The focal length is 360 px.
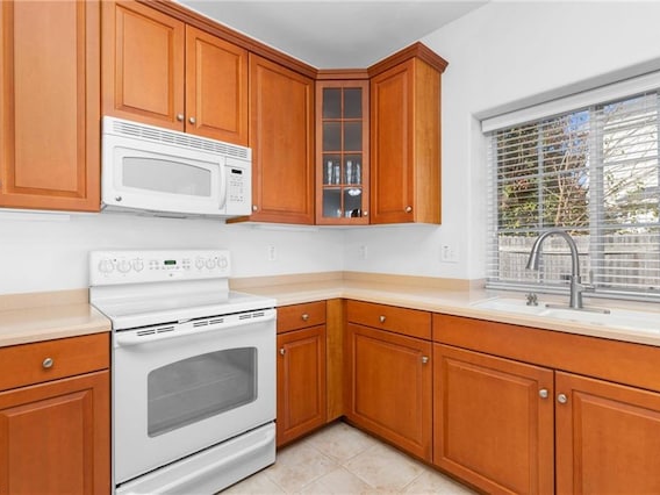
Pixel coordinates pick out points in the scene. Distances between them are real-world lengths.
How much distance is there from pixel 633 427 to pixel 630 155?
1269mm

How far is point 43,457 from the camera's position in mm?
1237

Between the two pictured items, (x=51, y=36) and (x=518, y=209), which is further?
(x=518, y=209)

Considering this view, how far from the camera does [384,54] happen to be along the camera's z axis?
2549 millimetres

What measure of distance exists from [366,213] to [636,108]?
4.78 ft

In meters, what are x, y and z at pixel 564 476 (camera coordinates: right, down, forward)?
(0.88, 0.86, 1.36)

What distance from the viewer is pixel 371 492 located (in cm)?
169

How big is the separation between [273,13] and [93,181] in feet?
4.50

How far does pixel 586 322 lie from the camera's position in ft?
4.37

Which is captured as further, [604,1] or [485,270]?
[485,270]

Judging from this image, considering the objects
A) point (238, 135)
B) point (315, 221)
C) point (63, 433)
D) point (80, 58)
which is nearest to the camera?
point (63, 433)

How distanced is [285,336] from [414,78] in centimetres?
166

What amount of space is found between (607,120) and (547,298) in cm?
95

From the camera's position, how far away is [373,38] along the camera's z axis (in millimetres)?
2356

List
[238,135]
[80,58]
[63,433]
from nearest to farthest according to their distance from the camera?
[63,433] → [80,58] → [238,135]

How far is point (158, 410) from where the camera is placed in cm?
149

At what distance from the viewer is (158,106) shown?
1.76m

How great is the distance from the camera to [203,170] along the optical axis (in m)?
1.87

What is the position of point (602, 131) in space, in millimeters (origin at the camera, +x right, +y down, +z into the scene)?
(1390, -589, 1844)

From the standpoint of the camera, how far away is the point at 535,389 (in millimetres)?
1428

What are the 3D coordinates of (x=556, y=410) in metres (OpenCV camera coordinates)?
(0.86, 0.62, 1.37)

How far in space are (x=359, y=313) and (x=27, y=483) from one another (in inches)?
60.9

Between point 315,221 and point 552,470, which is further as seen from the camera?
point 315,221
